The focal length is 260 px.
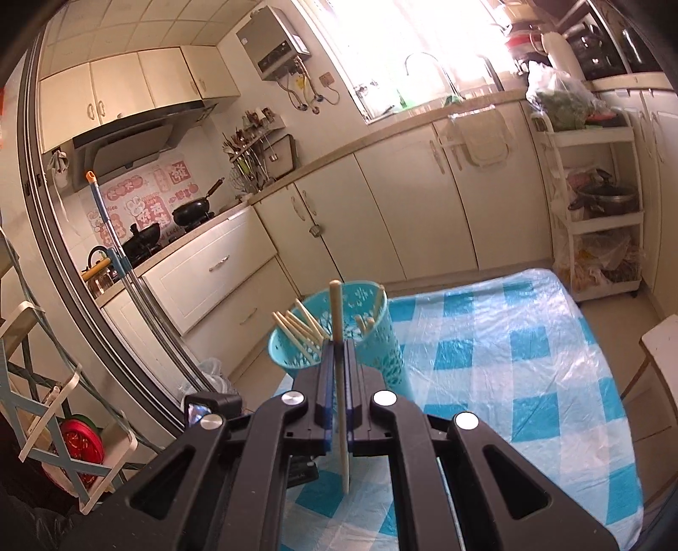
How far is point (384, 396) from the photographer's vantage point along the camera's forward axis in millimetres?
78

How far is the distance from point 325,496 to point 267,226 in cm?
144.7

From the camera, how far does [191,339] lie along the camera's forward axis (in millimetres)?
1065

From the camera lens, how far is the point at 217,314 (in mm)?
1197

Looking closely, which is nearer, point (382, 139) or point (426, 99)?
point (382, 139)

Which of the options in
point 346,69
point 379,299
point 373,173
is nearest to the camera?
point 379,299

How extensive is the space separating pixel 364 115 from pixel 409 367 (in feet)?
5.053

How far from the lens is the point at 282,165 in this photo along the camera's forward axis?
1657 millimetres

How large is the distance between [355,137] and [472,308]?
1.449 meters

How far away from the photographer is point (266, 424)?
6.5 centimetres

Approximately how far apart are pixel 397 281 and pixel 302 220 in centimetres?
59.1

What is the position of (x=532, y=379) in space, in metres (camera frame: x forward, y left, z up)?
(0.228, -0.227, -0.112)

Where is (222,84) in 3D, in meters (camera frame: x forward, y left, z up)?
(1.412, 0.889, 1.524)

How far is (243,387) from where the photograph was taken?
1.210m

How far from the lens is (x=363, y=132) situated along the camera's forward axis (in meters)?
1.420

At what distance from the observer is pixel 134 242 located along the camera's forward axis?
102.8 centimetres

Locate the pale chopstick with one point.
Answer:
(339, 365)

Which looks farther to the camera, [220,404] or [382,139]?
[382,139]
